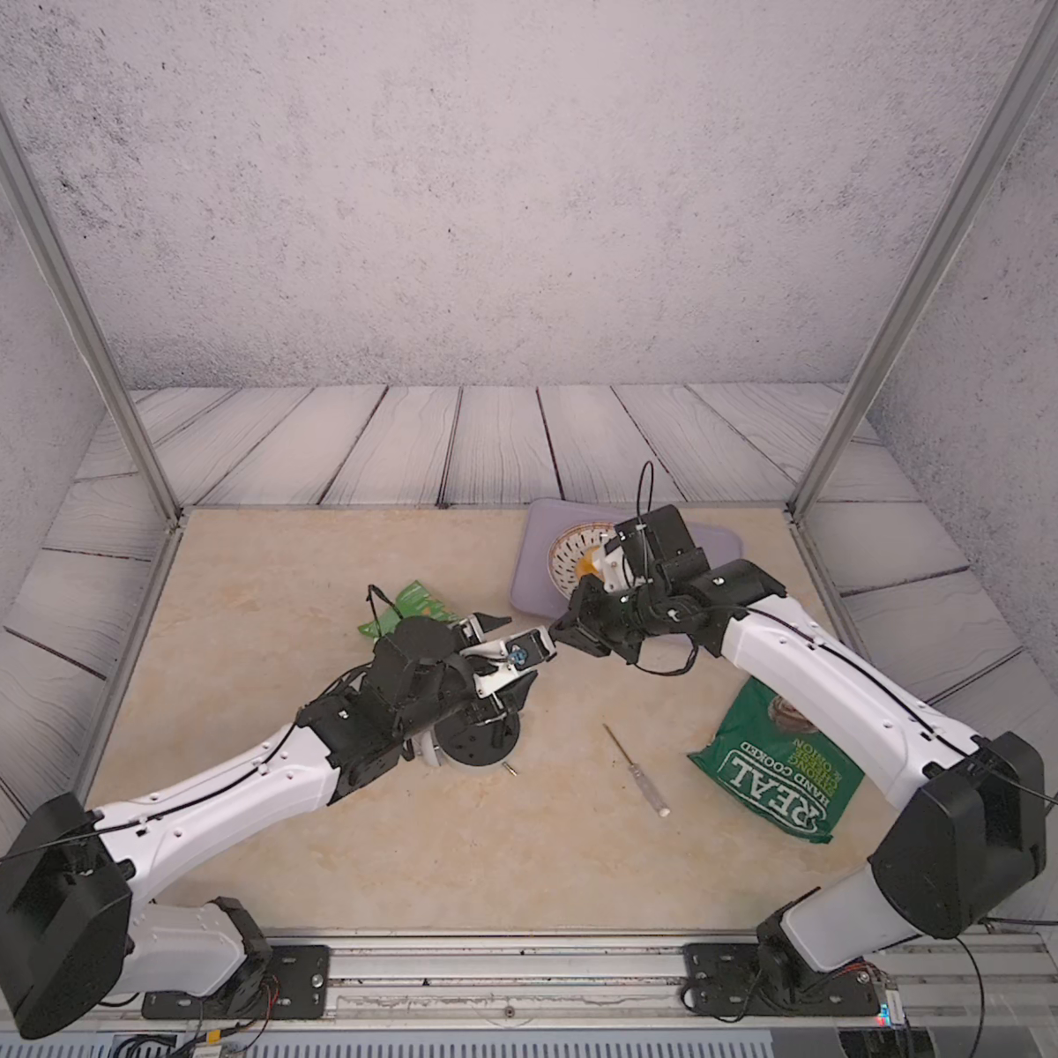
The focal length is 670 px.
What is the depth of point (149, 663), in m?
1.034
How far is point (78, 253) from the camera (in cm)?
90.9
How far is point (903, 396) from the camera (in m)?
0.995
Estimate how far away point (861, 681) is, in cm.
49.7
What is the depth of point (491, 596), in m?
1.093
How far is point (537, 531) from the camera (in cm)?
118.8
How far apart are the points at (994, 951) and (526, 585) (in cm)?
73.4
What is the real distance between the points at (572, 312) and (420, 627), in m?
0.609
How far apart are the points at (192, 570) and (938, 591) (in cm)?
115.2
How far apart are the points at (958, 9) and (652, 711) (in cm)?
89.4
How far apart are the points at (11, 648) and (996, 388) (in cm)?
126.4
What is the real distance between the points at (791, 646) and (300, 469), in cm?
89.8
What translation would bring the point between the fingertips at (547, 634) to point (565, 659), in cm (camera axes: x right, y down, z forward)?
1.7, 2.6, -3.4
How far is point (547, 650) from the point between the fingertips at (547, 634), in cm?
17.0
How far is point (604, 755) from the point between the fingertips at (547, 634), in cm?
23.0
